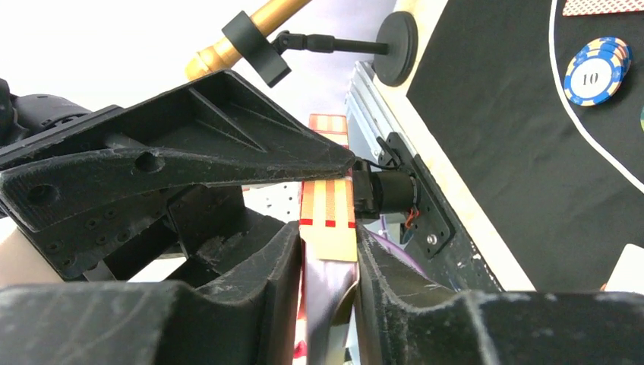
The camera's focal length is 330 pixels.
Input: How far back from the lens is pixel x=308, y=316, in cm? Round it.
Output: About 11 cm
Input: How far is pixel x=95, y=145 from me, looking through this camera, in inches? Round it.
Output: About 5 in
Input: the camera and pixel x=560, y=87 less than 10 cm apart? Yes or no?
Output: No
